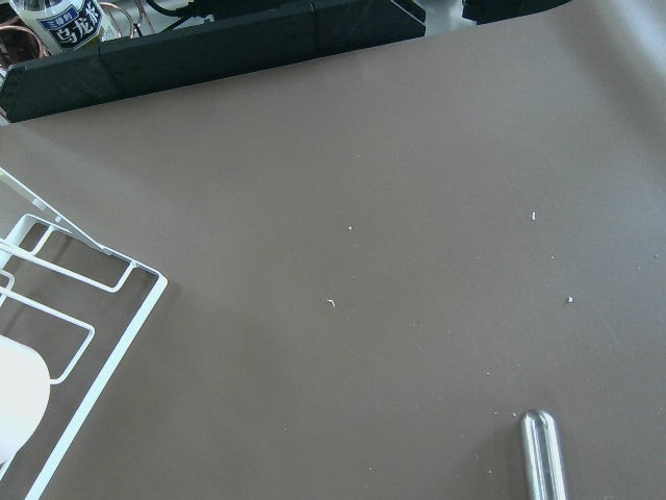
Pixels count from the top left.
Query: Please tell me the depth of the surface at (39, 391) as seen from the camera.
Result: approx. 26.2 centimetres
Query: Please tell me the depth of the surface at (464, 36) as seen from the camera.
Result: approx. 45.8 centimetres
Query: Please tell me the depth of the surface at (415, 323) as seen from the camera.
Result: approx. 35.7 centimetres
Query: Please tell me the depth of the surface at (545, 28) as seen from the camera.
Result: approx. 45.9 centimetres
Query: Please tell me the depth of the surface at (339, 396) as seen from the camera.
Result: approx. 34.0 centimetres
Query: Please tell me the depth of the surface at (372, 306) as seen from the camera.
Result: approx. 36.3 centimetres
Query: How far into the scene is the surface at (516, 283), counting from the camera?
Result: approx. 36.6 centimetres
